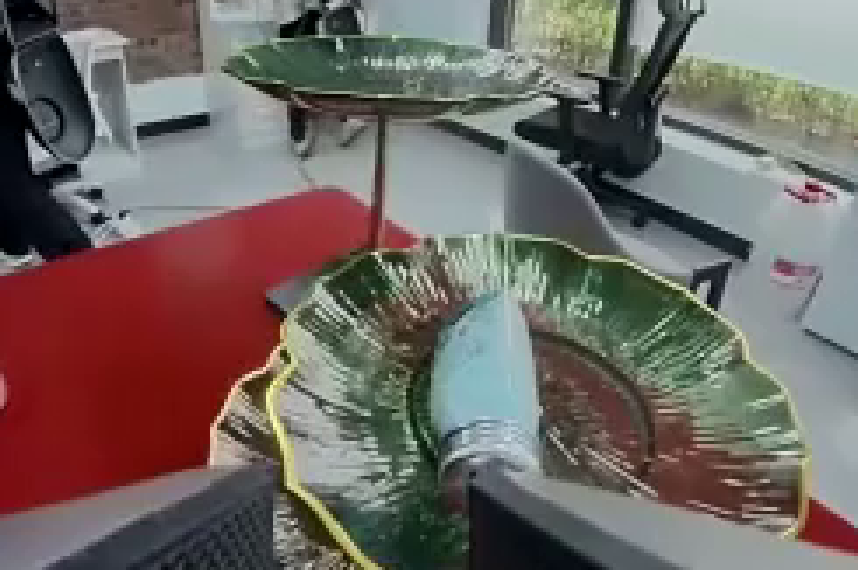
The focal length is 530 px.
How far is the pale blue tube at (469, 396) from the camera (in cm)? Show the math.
Physical size ≈ 3.8 cm
Edges: (430, 400), (538, 391)
Size in the image = √((538 - 430)² + (400 - 391)²) = 108 px
Distance from the camera = focal length × physical size / size in the image = 530 × 3.8 / 108 = 18.6 cm
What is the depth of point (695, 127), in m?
2.48
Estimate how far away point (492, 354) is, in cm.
18.7
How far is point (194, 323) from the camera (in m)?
0.51
